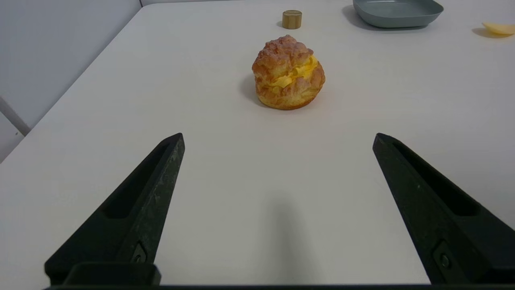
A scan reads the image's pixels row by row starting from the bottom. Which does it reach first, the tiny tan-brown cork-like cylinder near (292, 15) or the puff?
The puff.
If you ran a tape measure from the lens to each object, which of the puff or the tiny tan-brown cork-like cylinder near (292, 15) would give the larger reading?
The tiny tan-brown cork-like cylinder.
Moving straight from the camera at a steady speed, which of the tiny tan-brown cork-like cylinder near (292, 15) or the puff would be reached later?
The tiny tan-brown cork-like cylinder.
